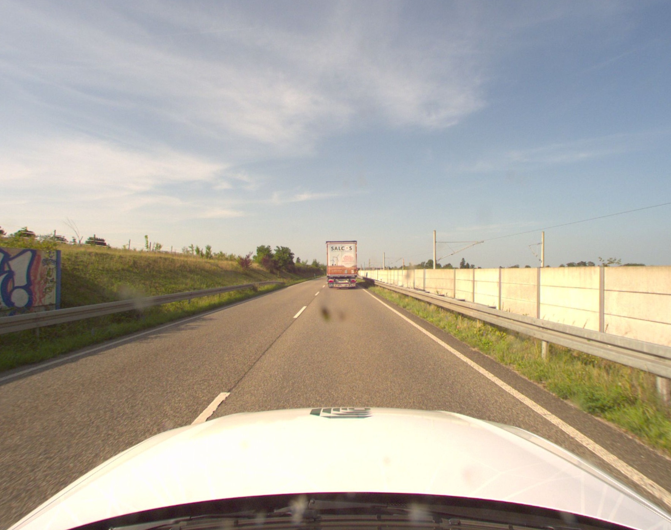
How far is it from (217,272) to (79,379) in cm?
3168

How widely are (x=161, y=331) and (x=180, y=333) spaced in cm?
67

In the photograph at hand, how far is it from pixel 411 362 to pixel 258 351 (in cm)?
294

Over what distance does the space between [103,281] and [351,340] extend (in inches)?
549

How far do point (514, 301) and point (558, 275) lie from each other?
495 cm

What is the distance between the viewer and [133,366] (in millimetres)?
6128

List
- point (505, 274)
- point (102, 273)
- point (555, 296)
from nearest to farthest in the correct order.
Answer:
point (102, 273) → point (555, 296) → point (505, 274)

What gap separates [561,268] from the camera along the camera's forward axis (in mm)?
18943

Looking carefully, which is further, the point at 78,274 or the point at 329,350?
the point at 78,274

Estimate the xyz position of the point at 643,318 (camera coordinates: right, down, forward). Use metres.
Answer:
(11.57, 1.98, 13.90)

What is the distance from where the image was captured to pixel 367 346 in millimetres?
7376

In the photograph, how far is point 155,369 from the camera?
5887mm

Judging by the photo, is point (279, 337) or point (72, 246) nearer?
point (279, 337)

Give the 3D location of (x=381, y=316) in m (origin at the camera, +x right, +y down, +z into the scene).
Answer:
(1.54, 1.71, 12.48)

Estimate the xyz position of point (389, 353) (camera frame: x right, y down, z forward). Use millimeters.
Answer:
(991, 1599, 6744)

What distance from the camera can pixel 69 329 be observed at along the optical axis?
8926mm

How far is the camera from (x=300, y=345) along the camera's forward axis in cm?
767

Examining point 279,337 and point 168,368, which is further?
point 279,337

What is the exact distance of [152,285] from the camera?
20.4 m

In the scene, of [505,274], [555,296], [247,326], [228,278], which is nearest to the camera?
[247,326]

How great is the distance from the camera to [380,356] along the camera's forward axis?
6.52 meters

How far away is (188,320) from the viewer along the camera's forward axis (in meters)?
12.2

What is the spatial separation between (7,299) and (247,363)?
7.81 meters
